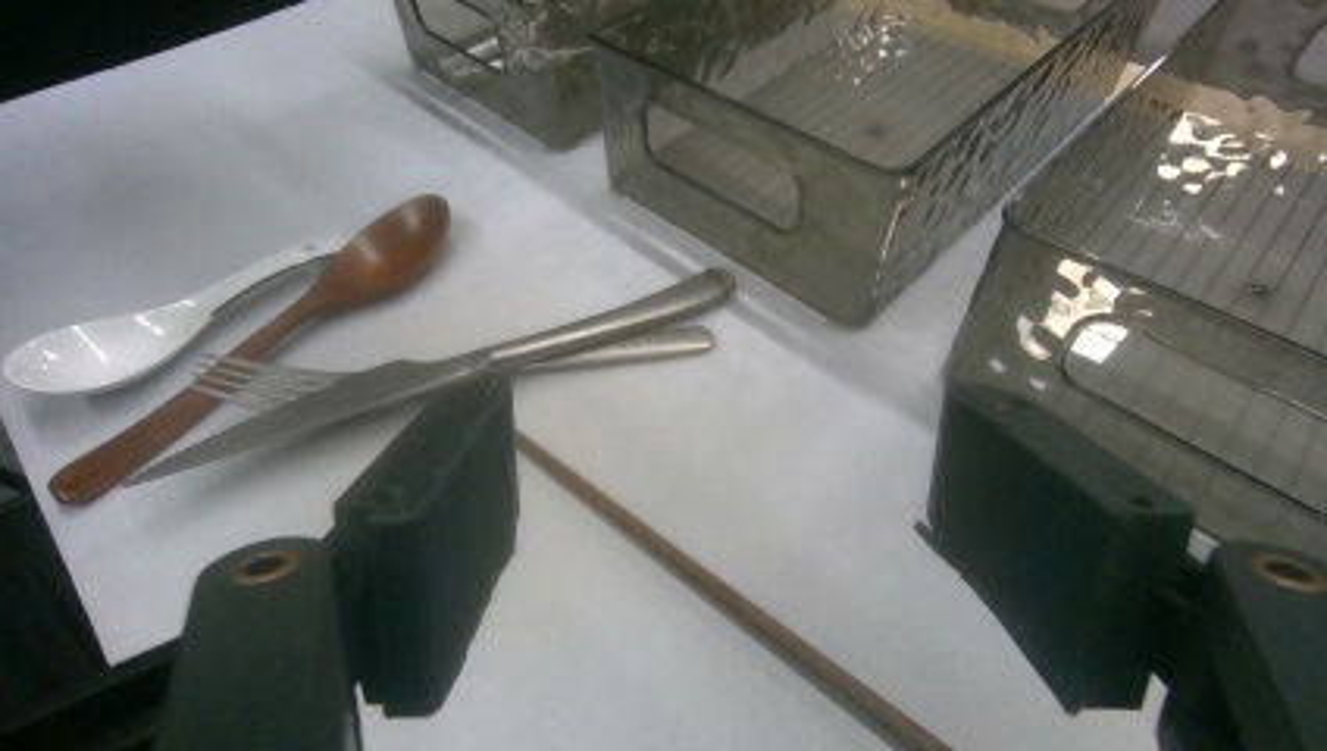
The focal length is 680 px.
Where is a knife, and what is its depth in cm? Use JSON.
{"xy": [402, 380], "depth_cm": 25.2}
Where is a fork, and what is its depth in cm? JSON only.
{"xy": [255, 383], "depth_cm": 26.8}
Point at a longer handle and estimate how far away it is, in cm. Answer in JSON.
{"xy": [98, 470], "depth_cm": 24.1}
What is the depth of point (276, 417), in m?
0.241
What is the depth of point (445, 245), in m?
0.319
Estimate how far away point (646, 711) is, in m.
0.191
